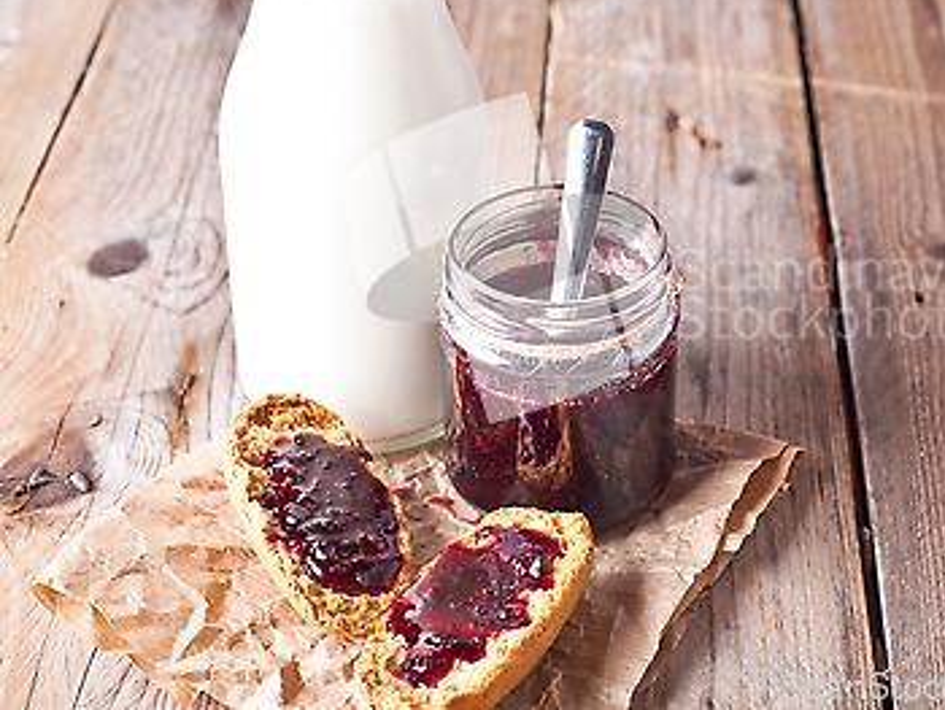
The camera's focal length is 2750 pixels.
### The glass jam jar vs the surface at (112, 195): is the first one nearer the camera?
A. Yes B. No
A

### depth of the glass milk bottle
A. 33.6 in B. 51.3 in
A

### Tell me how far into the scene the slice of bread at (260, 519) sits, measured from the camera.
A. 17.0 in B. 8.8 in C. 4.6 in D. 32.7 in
D

